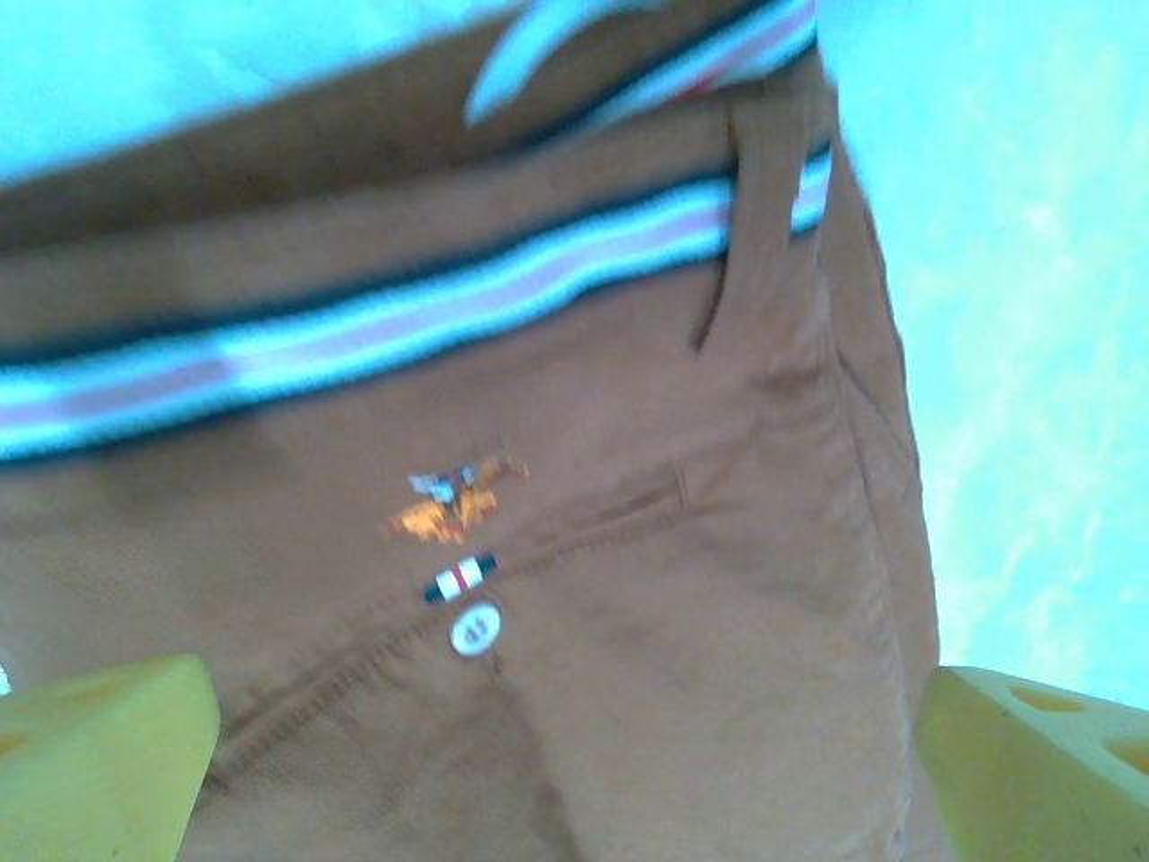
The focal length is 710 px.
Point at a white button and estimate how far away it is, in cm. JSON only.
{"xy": [476, 629], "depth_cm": 21.3}
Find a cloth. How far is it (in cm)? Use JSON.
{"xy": [719, 593], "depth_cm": 24.6}
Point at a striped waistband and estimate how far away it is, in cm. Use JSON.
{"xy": [359, 342], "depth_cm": 16.6}
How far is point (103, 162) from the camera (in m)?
0.139
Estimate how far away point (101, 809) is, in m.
0.074
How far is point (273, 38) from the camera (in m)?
0.144
